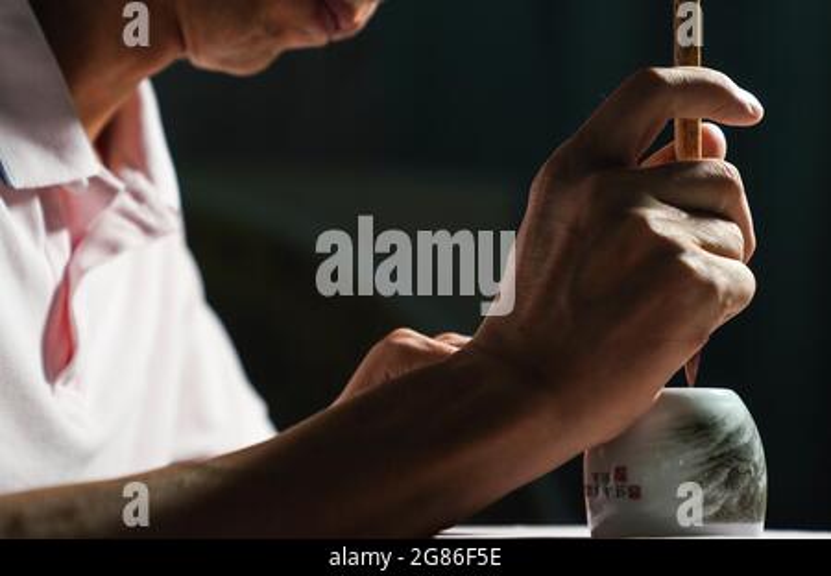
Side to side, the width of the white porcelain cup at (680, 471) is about 7.0 cm.
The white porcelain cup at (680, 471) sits 70.8 cm from the camera.
